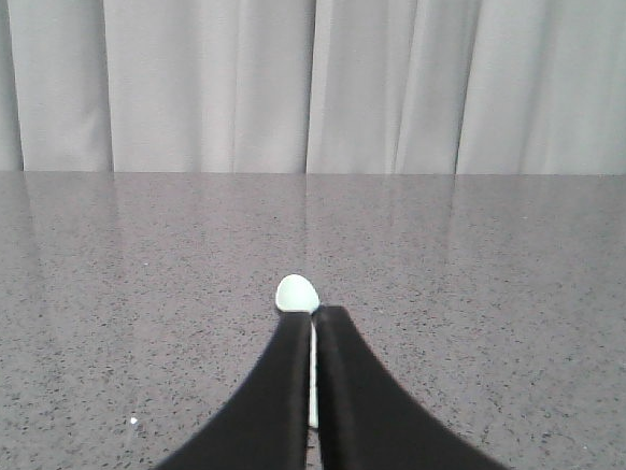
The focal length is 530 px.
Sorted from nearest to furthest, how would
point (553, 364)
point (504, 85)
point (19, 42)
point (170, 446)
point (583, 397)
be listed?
point (170, 446)
point (583, 397)
point (553, 364)
point (19, 42)
point (504, 85)

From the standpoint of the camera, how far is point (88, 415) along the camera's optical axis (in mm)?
290

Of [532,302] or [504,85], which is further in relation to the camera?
[504,85]

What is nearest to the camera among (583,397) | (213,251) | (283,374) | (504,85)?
(283,374)

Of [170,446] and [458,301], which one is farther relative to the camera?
[458,301]

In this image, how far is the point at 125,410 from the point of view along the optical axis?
0.29 meters

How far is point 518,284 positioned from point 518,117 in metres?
0.40

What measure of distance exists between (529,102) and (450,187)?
0.18 m

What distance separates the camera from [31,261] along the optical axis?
1.529 ft

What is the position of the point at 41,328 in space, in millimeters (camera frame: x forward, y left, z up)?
(368, 184, -63)

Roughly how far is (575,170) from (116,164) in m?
0.69

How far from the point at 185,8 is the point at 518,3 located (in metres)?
0.45

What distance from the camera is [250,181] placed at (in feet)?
2.38

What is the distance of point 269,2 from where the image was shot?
0.69m

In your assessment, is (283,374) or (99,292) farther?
(99,292)

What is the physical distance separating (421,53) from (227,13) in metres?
0.27

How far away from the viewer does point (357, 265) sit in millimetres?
483

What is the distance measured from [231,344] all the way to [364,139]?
49.0 cm

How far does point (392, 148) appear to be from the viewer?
0.79 m

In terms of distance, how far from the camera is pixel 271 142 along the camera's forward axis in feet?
2.50

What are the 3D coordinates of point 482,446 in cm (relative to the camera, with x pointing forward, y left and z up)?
(28.0, -8.6, -10.7)

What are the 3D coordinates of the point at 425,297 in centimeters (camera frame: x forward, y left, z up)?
(43.0, -8.9, -5.0)

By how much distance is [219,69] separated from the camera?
28.45 inches
